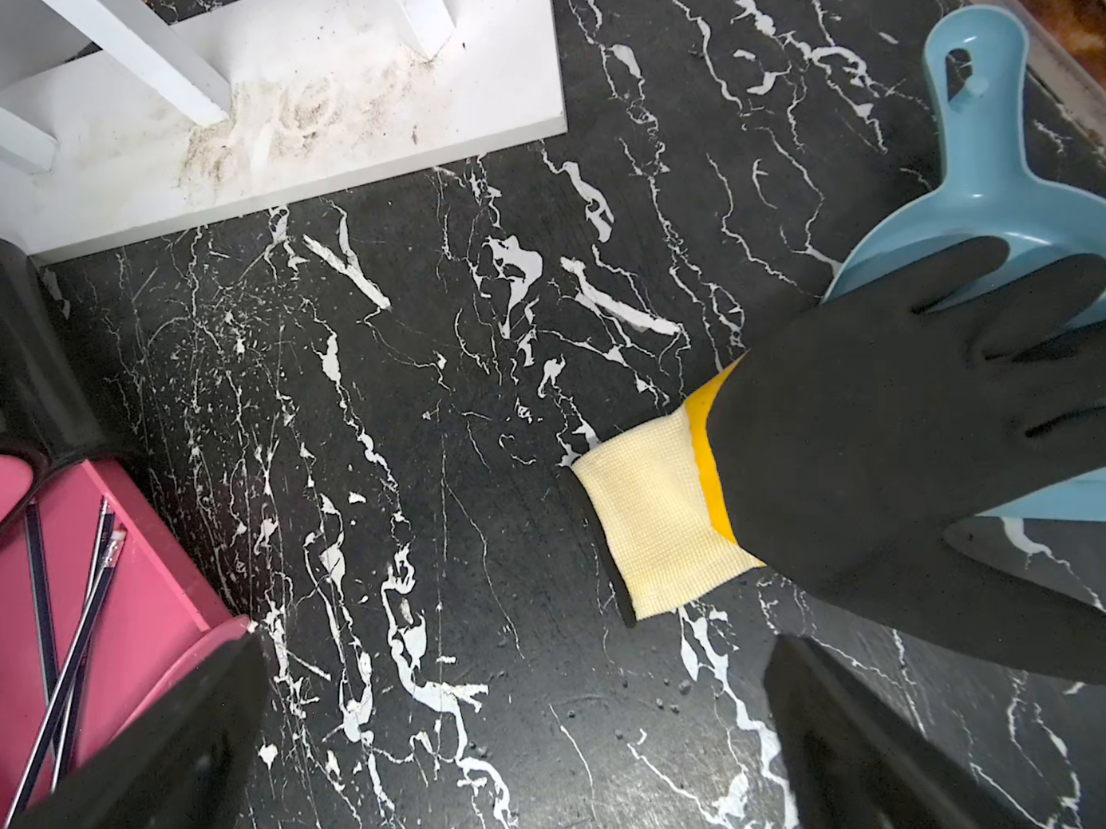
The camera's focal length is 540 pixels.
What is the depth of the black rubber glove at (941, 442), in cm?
21.5
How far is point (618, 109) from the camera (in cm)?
31.0
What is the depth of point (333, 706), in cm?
28.8
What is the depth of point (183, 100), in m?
0.35
